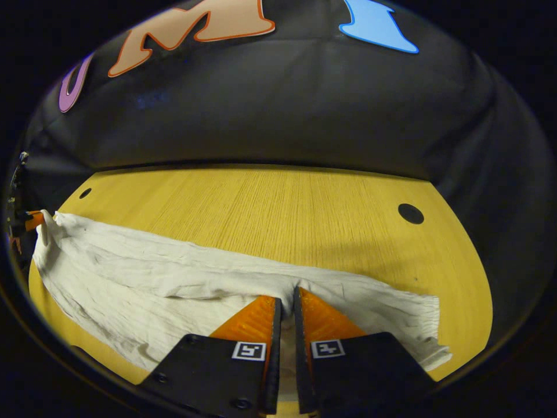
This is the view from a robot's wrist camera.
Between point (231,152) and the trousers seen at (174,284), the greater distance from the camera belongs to point (231,152).
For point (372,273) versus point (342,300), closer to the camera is point (342,300).
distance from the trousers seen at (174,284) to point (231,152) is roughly 28.6 cm
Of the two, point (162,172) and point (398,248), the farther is point (162,172).
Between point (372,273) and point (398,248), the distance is 6.5 cm.
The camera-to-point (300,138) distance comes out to 31.4 cm.
